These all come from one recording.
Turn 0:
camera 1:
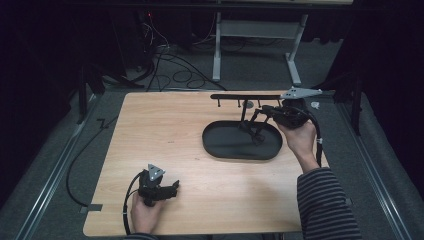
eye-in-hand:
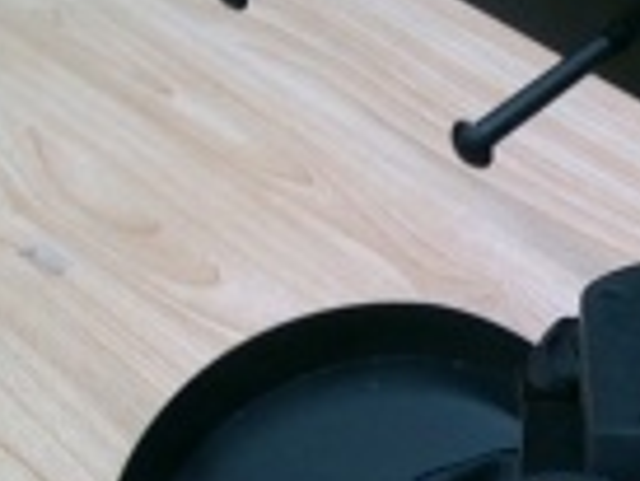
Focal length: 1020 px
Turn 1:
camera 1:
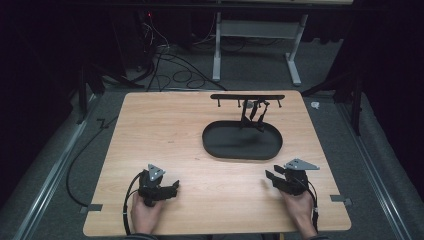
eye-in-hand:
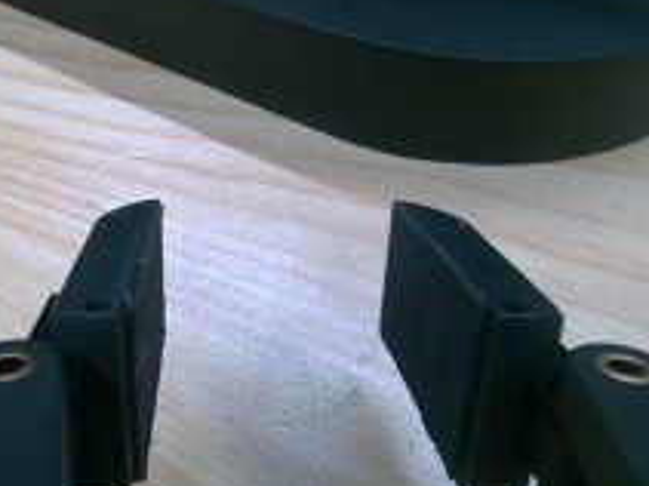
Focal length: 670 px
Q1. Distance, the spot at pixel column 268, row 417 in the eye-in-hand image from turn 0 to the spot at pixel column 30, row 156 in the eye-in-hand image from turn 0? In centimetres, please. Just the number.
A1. 19.5

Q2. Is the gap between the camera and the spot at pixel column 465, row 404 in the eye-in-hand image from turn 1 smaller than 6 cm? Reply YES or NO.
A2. NO

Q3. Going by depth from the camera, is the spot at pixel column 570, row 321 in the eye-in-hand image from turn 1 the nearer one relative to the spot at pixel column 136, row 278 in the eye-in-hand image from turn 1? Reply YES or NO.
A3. NO

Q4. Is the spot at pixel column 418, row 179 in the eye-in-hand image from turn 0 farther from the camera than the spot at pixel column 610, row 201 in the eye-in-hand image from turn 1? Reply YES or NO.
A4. YES

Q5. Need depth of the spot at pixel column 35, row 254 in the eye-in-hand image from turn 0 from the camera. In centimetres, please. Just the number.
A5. 44.9

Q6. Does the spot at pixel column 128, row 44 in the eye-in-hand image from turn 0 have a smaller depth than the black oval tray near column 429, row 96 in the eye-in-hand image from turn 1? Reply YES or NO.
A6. NO

